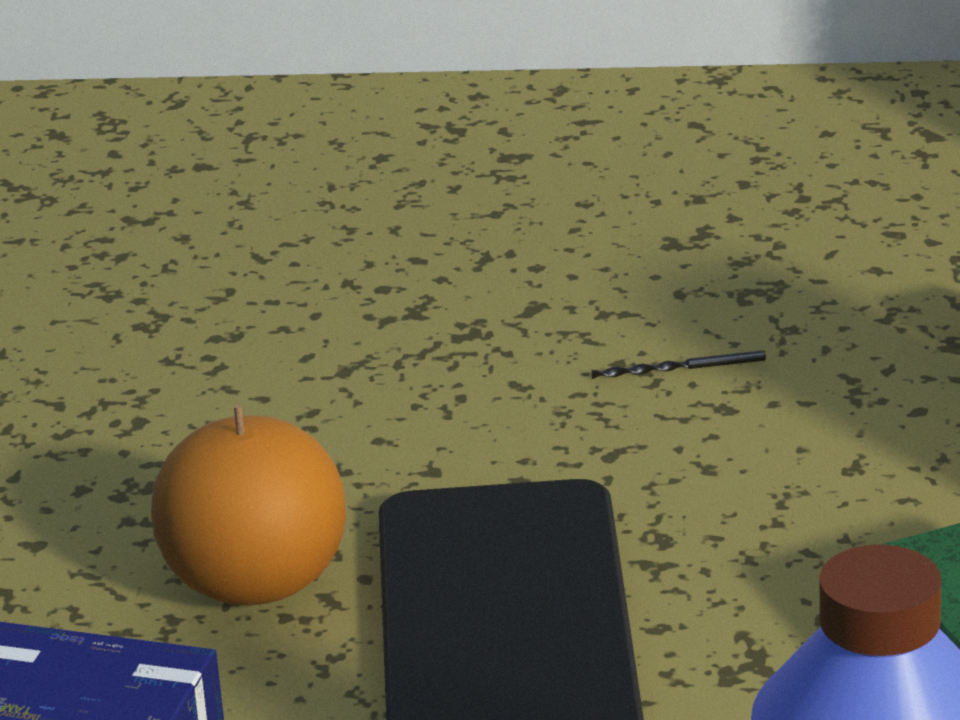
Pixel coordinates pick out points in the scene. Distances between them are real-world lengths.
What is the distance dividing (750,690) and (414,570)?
0.121 m

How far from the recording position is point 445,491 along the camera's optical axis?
1.134 metres

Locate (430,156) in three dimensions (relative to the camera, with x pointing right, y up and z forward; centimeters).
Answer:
(-2.0, 8.2, 136.7)

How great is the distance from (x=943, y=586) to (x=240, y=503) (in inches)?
8.62

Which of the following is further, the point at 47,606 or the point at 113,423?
the point at 113,423

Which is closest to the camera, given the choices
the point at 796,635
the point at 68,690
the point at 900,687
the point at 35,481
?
the point at 900,687

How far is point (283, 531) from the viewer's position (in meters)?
1.065

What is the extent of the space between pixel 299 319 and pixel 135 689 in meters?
0.287

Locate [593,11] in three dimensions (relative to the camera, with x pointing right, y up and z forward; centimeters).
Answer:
(4.7, 14.5, 141.6)

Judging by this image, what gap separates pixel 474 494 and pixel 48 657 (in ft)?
0.591

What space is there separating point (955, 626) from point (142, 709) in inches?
9.49

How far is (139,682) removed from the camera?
998 mm

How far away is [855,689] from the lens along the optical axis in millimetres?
841

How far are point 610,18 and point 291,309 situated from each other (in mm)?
233

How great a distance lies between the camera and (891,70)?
1.412 meters

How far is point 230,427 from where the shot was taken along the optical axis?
108.2cm

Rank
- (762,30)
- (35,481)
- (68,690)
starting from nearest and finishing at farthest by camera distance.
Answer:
(68,690) → (35,481) → (762,30)

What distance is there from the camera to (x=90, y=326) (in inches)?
49.65

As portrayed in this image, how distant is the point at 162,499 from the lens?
1.076 meters

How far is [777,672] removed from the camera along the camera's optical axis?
0.871 metres

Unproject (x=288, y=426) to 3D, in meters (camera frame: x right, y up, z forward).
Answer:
(-0.061, -0.021, 1.088)

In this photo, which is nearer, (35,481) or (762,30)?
(35,481)

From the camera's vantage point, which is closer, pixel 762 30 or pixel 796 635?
pixel 796 635
